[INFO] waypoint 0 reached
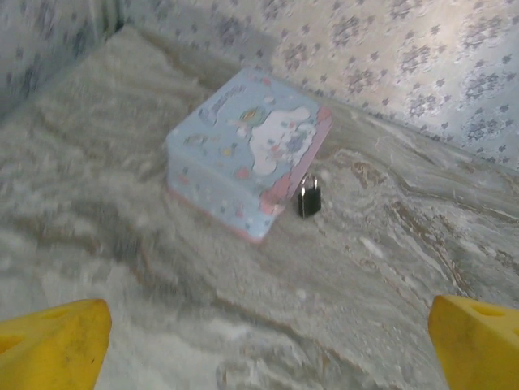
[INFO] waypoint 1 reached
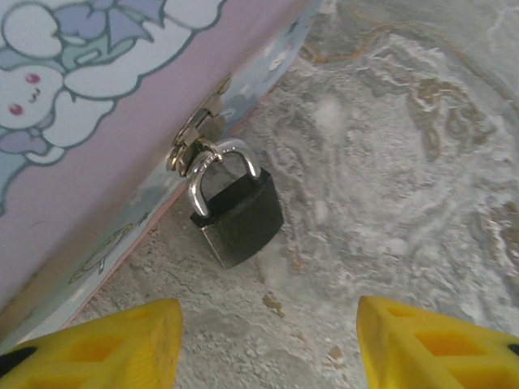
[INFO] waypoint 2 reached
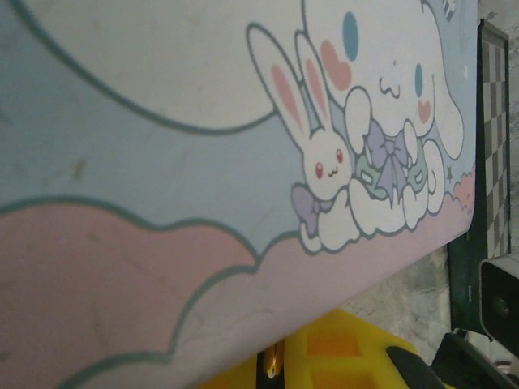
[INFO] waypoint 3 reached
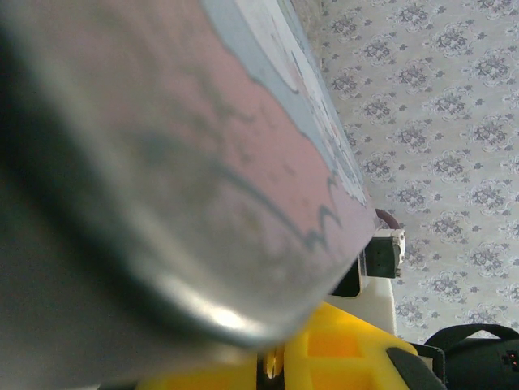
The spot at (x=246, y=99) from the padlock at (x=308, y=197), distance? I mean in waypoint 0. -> Around 13.1 cm.
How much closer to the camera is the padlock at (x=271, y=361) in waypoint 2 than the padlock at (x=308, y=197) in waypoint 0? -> 30.7 cm.
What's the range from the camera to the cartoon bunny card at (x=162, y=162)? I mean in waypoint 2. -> Around 5.2 cm.
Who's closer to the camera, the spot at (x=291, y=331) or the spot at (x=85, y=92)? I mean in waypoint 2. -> The spot at (x=85, y=92).
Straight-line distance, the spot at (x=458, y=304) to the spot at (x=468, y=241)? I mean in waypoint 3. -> Around 12.3 cm.
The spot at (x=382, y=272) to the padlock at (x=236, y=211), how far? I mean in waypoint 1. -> Around 7.8 cm.
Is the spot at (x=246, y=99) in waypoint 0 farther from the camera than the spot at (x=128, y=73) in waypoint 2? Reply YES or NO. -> YES.
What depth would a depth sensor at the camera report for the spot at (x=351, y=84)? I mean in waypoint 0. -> Around 54.0 cm.
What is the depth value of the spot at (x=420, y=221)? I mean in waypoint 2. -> Around 10.5 cm.
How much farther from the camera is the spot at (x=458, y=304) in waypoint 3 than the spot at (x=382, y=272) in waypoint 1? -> 46.1 cm.
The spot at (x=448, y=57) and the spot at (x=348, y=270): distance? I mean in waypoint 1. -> Around 13.6 cm.
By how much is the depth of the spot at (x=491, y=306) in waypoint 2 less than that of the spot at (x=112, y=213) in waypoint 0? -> 16.8 cm.
